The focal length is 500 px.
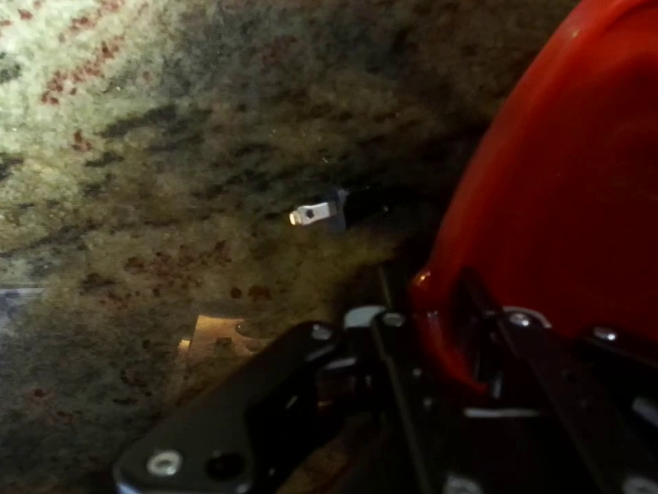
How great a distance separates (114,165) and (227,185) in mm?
47

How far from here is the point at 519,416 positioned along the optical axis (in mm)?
97

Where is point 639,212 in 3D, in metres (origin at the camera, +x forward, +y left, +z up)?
(0.203, -0.126, 0.014)

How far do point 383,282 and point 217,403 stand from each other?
0.072 meters

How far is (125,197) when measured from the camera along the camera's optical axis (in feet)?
0.716

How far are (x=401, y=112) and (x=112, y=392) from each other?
195 mm

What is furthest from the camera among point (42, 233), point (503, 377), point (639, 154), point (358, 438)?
point (358, 438)

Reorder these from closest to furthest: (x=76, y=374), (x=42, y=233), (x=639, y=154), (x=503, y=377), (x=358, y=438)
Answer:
1. (x=503, y=377)
2. (x=639, y=154)
3. (x=42, y=233)
4. (x=76, y=374)
5. (x=358, y=438)

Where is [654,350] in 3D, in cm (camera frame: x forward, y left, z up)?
(11.3, -7.4, -2.3)

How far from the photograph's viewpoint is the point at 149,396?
0.257 meters

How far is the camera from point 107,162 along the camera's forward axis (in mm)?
212

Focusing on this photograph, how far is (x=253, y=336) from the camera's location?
251 mm

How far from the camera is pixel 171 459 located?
0.273ft

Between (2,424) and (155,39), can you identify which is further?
(2,424)

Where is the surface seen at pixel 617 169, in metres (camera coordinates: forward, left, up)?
(0.193, -0.111, 0.030)

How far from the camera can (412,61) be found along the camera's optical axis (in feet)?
0.692

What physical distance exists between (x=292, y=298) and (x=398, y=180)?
0.251 feet

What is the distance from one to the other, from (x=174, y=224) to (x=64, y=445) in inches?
5.40

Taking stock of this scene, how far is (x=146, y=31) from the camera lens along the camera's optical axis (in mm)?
196

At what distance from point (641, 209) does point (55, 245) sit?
248mm

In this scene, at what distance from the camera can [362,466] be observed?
0.276 ft

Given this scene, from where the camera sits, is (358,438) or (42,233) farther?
(358,438)

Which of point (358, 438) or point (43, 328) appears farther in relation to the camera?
point (358, 438)
